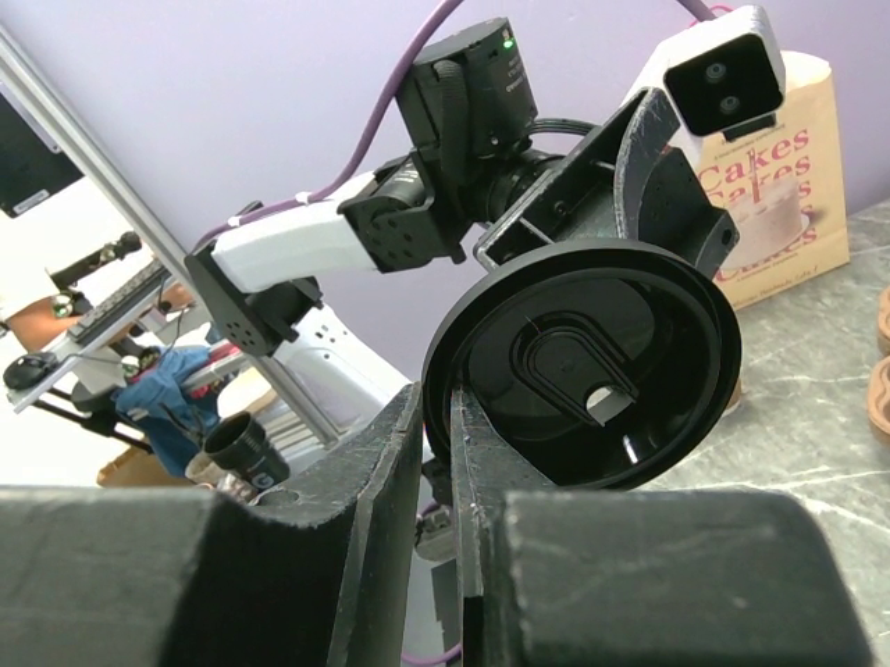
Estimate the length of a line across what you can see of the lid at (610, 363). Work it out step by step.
Real size ≈ 8.3 cm
Endpoints: (429, 349), (737, 374)
Size in pixels = √((737 - 429)² + (374 - 349)²) = 309 px
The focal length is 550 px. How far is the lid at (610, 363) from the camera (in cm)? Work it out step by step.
Distance from the camera = focal length × real size / size in pixels = 550 × 8.3 / 309 = 14.8 cm
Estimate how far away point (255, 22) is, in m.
0.622
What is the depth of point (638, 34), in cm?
67.5
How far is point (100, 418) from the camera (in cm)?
179.7
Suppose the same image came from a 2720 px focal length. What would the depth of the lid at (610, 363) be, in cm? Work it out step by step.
Distance from the camera = focal length × real size / size in pixels = 2720 × 8.3 / 309 = 73.1 cm
